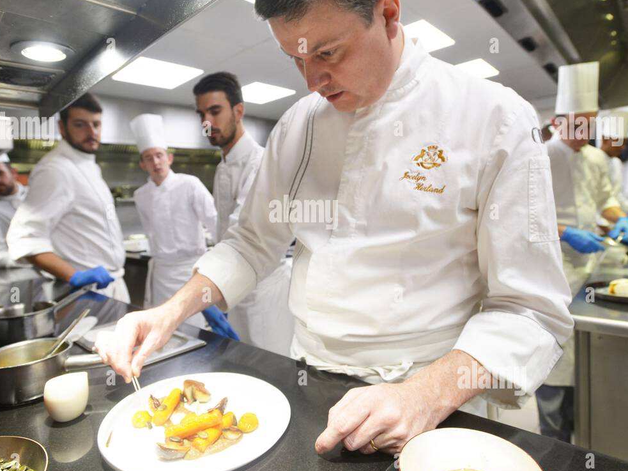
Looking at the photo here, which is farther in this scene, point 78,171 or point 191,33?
point 191,33

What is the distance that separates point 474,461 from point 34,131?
215 inches

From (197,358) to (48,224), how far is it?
1.96 m

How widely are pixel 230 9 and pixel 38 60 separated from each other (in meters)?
2.31

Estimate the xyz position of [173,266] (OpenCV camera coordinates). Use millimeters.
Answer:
(-1359, 298, 3547)

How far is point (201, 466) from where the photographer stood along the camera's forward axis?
1.90 ft

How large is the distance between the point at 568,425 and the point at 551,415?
3.6 inches

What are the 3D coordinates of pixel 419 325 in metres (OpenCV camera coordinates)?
(0.25, 0.21, 0.87)

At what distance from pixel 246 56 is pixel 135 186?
3.81m

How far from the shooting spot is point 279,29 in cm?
82

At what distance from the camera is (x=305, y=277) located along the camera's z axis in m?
1.03

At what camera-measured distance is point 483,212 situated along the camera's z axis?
85 cm

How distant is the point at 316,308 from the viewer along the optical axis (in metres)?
0.95

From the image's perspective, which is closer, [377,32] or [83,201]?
[377,32]

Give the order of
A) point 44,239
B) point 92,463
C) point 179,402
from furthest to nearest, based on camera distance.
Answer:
point 44,239 > point 179,402 > point 92,463

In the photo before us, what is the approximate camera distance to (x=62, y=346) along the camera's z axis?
39.0 inches

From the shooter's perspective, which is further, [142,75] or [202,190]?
[142,75]

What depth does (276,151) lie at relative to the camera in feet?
3.85

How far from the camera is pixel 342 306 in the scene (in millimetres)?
907

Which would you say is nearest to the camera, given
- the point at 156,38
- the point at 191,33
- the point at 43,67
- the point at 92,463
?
the point at 92,463

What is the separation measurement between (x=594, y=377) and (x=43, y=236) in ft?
9.97

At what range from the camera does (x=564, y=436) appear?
7.24 ft

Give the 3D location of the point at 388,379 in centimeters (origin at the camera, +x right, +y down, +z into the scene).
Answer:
(17, 34, 87)
